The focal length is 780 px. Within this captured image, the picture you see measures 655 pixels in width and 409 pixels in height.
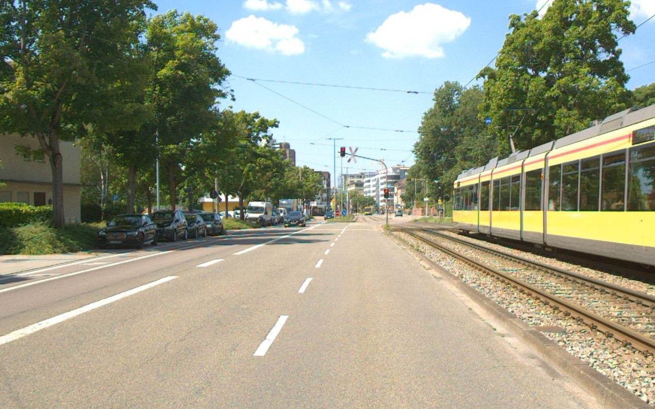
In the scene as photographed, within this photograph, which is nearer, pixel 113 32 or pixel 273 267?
pixel 273 267

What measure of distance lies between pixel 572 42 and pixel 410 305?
4372cm

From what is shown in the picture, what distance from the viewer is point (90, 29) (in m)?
34.6

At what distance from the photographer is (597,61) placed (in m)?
54.7

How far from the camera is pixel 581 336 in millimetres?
9070

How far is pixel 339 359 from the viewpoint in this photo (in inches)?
310

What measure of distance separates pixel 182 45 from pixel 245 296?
31.9m

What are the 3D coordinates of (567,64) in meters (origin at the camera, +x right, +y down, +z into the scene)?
(15.96, -8.91, 51.16)

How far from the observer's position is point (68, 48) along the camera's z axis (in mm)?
32259

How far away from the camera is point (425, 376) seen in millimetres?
6960

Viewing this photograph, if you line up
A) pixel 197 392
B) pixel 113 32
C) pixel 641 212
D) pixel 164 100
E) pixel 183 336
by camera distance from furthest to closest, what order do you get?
pixel 164 100 → pixel 113 32 → pixel 641 212 → pixel 183 336 → pixel 197 392

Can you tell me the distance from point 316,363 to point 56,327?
13.5 feet

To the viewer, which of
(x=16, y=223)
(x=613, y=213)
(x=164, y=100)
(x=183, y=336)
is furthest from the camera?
(x=164, y=100)

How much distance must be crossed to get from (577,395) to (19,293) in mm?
12584

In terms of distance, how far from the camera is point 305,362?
787cm

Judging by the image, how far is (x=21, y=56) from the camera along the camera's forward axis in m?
37.1

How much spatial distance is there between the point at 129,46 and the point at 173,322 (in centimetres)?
2782

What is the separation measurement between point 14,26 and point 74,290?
24353mm

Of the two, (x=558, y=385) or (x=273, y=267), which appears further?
(x=273, y=267)

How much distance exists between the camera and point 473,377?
7.08 meters

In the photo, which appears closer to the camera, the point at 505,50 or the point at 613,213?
the point at 613,213

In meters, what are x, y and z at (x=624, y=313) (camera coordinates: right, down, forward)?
(4.46, 1.56, 11.48)

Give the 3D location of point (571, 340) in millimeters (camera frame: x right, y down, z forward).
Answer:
(2759, 1464, 8683)
